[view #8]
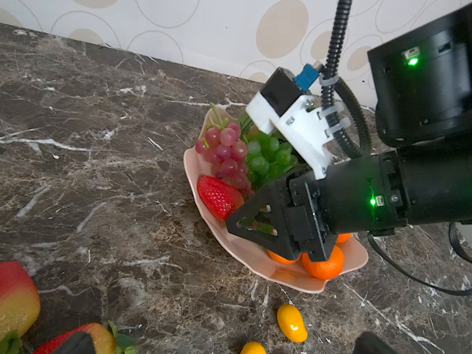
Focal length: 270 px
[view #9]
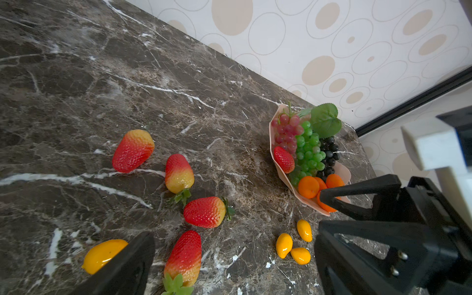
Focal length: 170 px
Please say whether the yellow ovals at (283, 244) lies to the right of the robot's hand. Yes
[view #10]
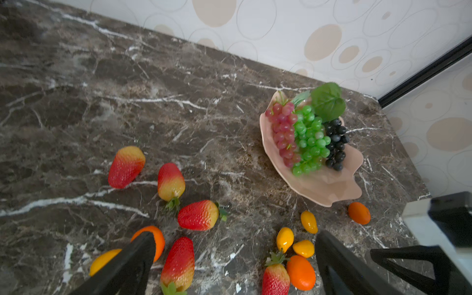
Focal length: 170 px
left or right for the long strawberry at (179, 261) Left
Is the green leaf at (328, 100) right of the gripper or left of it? Right
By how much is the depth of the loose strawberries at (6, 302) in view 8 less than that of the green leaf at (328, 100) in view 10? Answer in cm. 15.8 cm
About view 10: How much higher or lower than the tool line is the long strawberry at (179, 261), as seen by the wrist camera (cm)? Down: 13.0 cm
